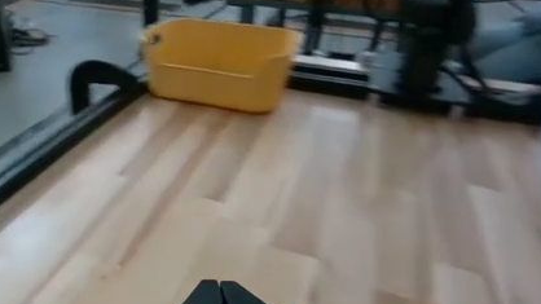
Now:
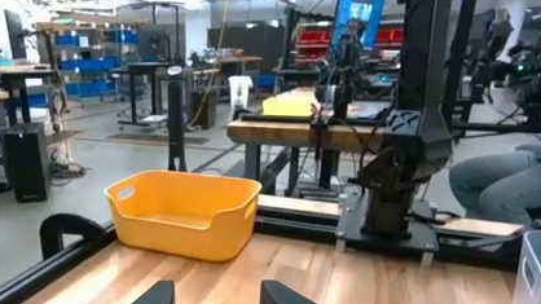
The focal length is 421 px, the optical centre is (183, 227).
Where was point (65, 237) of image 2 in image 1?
[96, 88]
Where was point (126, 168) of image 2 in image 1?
[95, 36]
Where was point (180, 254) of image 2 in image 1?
[219, 105]
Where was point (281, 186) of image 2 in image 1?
hidden
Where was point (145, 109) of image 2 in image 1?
out of view
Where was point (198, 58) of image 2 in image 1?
out of view
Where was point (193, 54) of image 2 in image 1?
out of view
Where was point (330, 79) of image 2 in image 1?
out of view
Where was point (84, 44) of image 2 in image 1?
out of view
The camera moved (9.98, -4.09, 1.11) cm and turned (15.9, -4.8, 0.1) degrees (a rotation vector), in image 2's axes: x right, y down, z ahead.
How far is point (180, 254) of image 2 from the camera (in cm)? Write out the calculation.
In image 1: (219, 105)
Lens distortion: small
With the camera's turn undone = (219, 105) rotated by (-15.9, 4.8, -0.1) degrees = (253, 224)
Shift in x = 253 − 180 = 73 px
Pixels from centre = 253 − 183 = 70 px
Depth = (focal length × move right − pixels from centre × move ahead) ÷ shift = (421 × 9.98 − 70 × 1.11) ÷ 73 = (4201.58 − 77.7) ÷ 73 = 4123.88 ÷ 73 = 56.5 cm
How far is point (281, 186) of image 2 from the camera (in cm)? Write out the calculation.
In image 1: hidden, so can't triangulate
Depth by eye ≈ 246.0 cm
